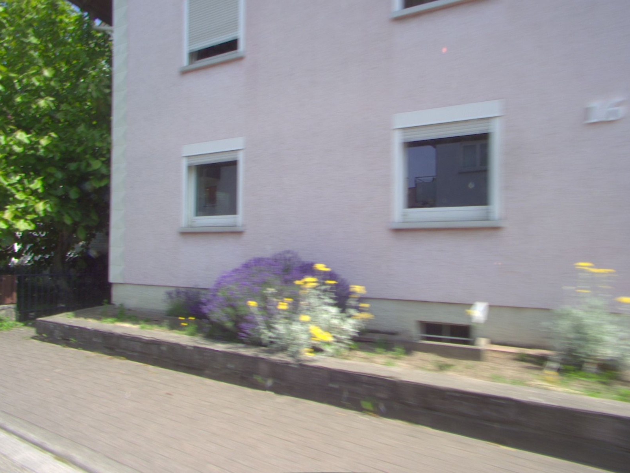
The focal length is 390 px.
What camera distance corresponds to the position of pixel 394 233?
498 centimetres

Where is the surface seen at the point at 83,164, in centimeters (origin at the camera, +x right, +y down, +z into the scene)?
(-444, -133, 760)

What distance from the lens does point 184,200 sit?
22.0 ft

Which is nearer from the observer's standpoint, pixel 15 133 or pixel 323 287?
pixel 323 287

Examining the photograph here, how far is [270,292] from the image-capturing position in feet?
14.6

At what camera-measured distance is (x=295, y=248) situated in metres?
5.68

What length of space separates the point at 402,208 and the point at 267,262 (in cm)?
190

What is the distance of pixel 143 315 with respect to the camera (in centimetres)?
664

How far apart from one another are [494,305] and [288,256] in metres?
2.80

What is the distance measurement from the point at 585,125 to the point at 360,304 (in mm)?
3199

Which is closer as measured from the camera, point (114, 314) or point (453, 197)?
point (114, 314)

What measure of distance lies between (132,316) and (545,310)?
246 inches

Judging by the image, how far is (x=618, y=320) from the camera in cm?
387

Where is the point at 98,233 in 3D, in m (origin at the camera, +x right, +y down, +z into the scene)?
(-7.95, -0.09, 14.47)

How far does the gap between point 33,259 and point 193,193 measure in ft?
38.0

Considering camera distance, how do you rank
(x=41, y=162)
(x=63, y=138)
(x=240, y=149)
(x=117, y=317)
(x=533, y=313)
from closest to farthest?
(x=533, y=313) → (x=240, y=149) → (x=117, y=317) → (x=41, y=162) → (x=63, y=138)

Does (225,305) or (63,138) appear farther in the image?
(63,138)

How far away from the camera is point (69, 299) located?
9.38 meters

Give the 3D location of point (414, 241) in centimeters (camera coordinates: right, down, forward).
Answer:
(127, 6, 488)

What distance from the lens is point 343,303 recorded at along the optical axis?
15.5 feet

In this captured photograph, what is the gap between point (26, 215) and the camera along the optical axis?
22.6ft

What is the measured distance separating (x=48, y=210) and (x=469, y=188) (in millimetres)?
7963

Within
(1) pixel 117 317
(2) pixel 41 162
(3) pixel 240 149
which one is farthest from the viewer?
(2) pixel 41 162
